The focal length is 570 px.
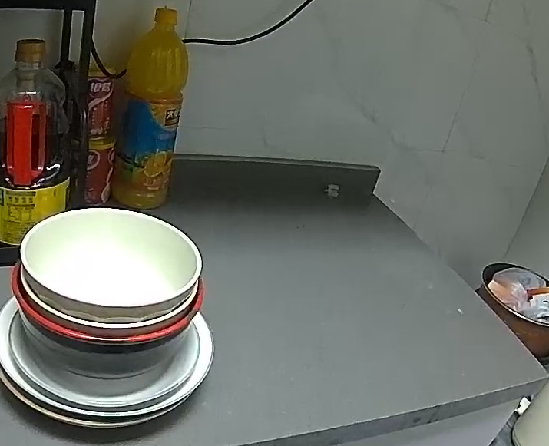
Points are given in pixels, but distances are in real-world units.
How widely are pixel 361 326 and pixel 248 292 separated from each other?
14.4 centimetres

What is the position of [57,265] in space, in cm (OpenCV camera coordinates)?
(-18.6, 3.4, 47.1)

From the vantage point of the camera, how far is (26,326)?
0.43 m

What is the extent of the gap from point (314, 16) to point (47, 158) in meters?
0.48

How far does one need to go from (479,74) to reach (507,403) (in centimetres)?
63.9

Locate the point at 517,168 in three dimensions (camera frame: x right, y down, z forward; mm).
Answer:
(575, -147, 1268)

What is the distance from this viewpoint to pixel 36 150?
0.58 metres

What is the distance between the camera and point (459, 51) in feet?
3.31

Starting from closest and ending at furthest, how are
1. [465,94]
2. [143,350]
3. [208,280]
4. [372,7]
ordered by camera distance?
[143,350] → [208,280] → [372,7] → [465,94]

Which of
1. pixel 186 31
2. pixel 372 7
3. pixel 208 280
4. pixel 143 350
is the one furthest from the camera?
pixel 372 7

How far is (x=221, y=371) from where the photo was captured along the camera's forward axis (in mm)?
554

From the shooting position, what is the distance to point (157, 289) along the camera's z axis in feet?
1.61

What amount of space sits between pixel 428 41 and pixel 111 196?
2.009 ft

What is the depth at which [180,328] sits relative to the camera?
44.0 centimetres

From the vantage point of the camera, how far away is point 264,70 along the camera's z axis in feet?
2.84

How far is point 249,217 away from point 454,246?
643 mm

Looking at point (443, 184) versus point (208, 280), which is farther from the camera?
point (443, 184)

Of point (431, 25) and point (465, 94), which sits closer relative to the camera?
point (431, 25)

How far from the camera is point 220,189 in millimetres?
907

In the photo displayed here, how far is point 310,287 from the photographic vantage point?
73.5cm

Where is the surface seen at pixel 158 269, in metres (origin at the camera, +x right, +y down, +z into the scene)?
(-0.102, 0.041, 0.498)

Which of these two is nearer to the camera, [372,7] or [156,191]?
[156,191]

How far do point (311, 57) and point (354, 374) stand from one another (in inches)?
20.09
